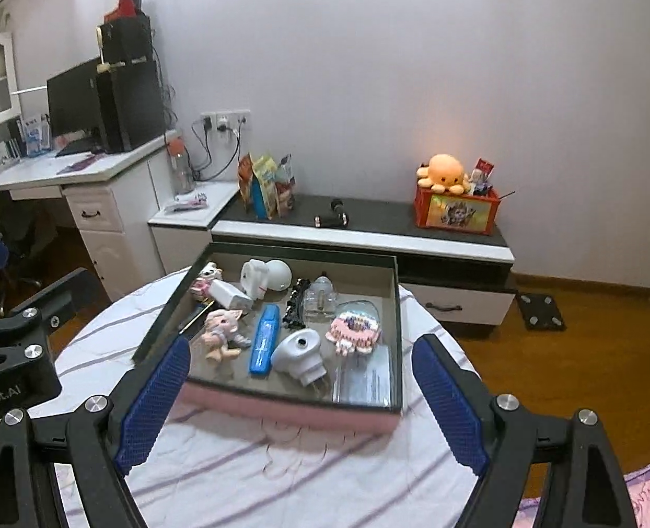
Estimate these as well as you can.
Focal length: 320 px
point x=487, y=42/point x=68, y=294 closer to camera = point x=68, y=294
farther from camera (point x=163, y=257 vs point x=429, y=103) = point x=163, y=257
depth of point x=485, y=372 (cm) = 112.7
